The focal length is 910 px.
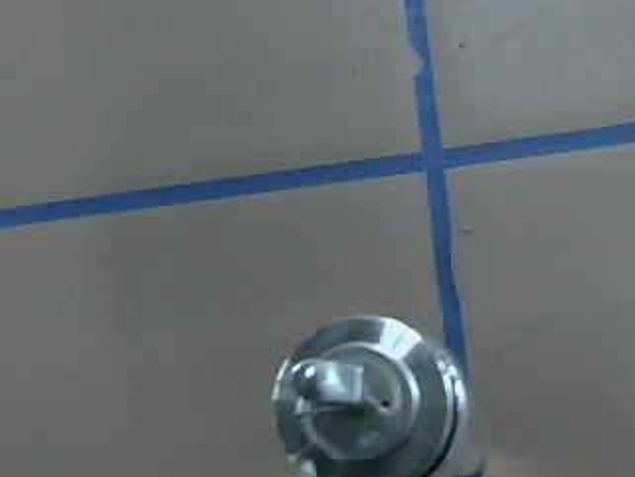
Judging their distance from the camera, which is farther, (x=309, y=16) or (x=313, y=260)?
(x=309, y=16)

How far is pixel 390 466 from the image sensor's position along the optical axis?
0.251 m

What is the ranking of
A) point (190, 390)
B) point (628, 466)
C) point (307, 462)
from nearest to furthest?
point (307, 462) < point (628, 466) < point (190, 390)

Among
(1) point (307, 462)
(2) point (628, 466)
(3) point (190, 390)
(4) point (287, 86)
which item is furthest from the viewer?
(4) point (287, 86)

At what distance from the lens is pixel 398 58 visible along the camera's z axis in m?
0.463

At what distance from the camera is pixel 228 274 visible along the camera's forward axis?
1.476 ft

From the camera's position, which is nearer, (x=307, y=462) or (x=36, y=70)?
(x=307, y=462)

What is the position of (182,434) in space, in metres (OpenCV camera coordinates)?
(-0.063, 0.092, 0.434)

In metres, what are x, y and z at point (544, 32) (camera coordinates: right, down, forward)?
(0.113, -0.103, 0.452)

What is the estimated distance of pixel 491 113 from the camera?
446 mm

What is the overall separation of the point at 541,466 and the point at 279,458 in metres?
0.120

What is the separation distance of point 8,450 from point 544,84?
31.2cm

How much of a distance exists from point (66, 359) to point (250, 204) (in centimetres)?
11.5

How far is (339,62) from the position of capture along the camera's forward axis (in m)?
0.468

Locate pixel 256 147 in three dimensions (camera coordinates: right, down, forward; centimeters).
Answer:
(-3.0, -4.5, 46.5)

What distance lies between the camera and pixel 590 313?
0.413 m

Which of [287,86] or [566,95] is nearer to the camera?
[566,95]

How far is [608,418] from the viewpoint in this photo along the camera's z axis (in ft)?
1.309

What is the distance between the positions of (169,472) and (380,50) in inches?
9.05

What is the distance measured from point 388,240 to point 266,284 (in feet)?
0.206

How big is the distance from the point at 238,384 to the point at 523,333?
136 mm

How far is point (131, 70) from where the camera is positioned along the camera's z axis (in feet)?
1.601

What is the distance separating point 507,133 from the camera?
17.41 inches
